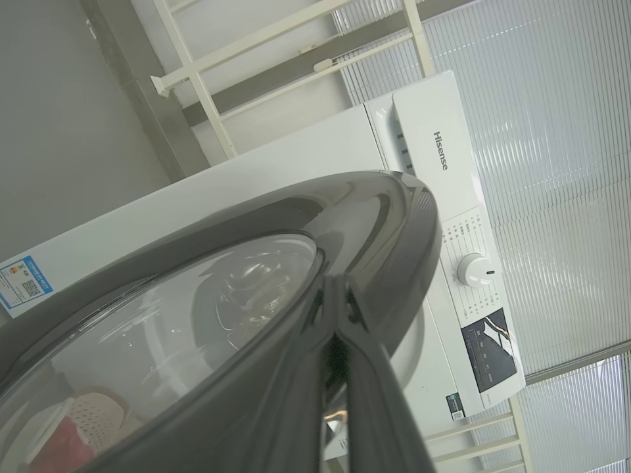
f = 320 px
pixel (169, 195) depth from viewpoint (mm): 469
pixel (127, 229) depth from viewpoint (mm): 490
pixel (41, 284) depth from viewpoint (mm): 533
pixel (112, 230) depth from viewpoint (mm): 497
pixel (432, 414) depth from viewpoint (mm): 526
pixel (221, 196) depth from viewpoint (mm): 457
